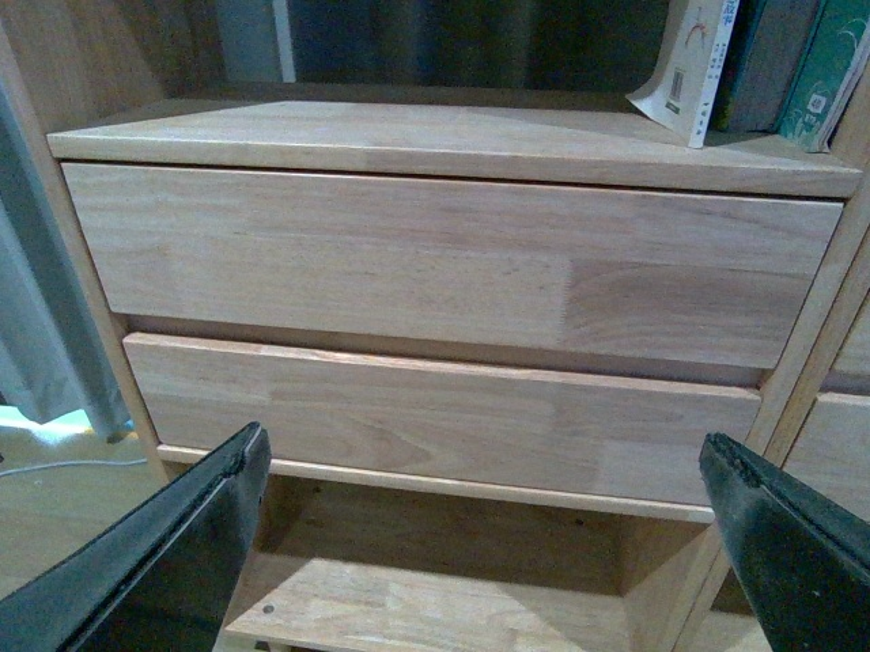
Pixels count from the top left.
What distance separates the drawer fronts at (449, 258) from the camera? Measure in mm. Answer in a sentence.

I'd say 398 millimetres.

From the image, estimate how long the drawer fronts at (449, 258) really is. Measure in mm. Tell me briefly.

548 millimetres, roughly.

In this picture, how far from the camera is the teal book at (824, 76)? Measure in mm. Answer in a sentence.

It's 363 millimetres away.

